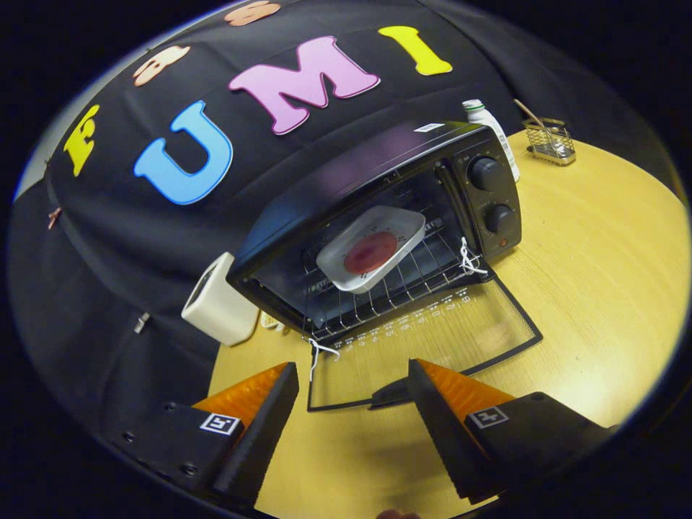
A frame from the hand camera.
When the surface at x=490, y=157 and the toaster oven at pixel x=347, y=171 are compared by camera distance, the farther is the toaster oven at pixel x=347, y=171.
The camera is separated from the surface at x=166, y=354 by 54.2 centimeters.
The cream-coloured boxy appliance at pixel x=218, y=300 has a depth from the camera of 44.5 centimeters.
